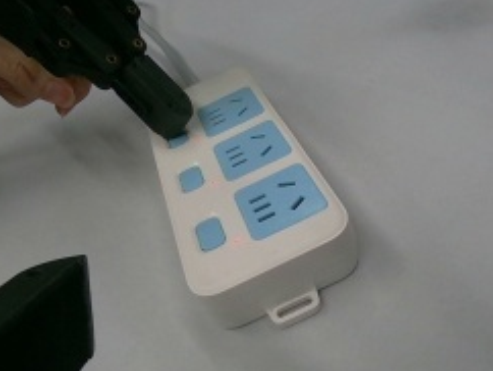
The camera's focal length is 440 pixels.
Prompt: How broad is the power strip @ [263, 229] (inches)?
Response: Roughly 2.8 in

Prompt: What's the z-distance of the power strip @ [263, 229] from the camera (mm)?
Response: Roughly 181 mm

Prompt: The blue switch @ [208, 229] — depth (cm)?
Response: Roughly 19.1 cm

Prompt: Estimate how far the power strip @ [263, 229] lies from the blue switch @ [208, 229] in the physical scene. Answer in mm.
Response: Roughly 25 mm

